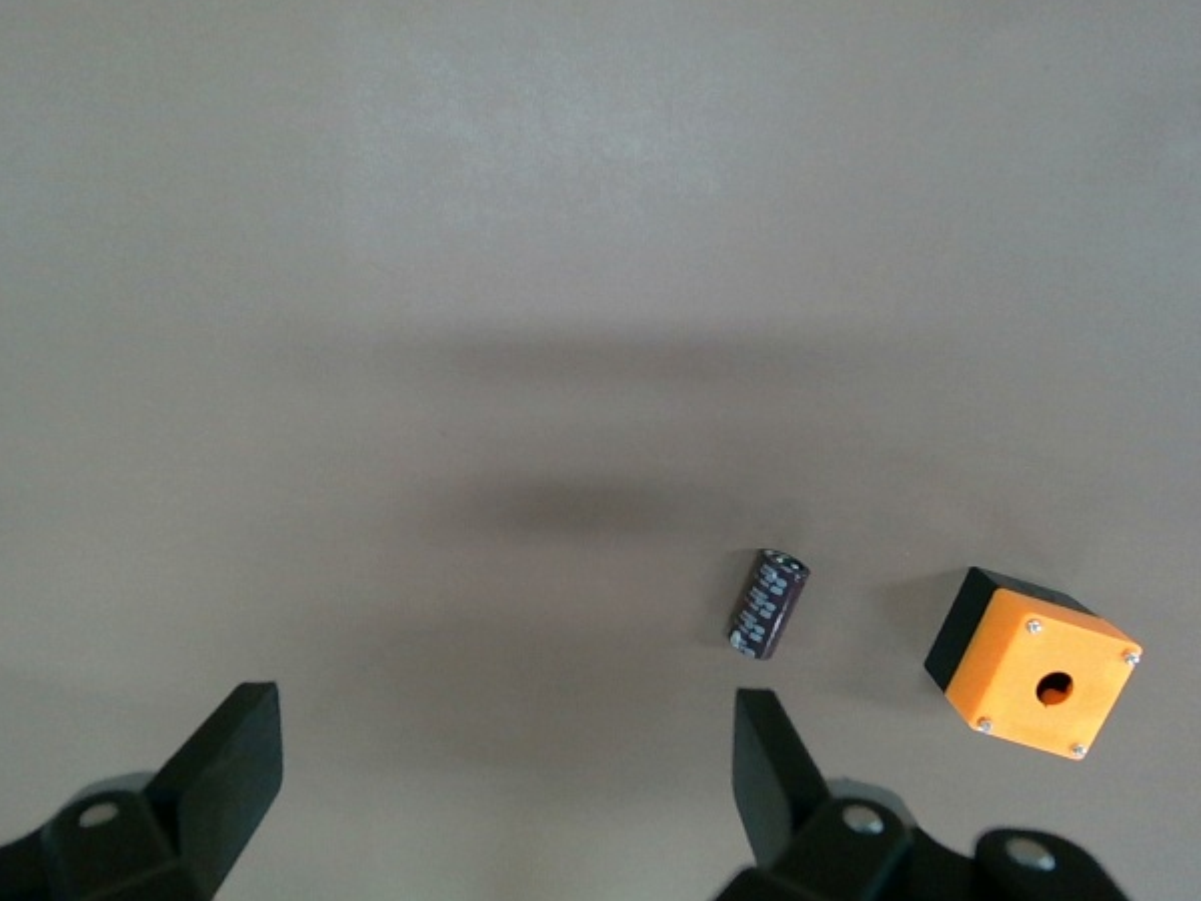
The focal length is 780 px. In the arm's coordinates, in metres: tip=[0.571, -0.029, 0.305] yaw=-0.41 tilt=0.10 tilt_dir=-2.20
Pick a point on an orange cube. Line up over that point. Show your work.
Orange cube: at (1033, 661)
Spot straight below the gripper: (553, 417)
Gap right in the image: about 0.268 m
Gap up in the image: about -0.129 m
Image right, in the arm's axes = (cos(yaw), sin(yaw)) = (cos(-0.41), sin(-0.41)) = (0.917, -0.399)
Image up, in the arm's axes = (-sin(yaw), cos(yaw)) = (0.399, 0.917)
Move = gap right * image right + gap up * image up = 0.268 * (0.917, -0.399) + (-0.129) * (0.399, 0.917) = (0.194, -0.225) m
Goal = tip + move = (0.571, -0.029) + (0.194, -0.225) = (0.765, -0.254) m
Distance to move = sqrt(0.194^2 + (-0.225)^2) = 0.297 m
Lined up already (within 0.02 m)? 0.297 >= 0.02, so no
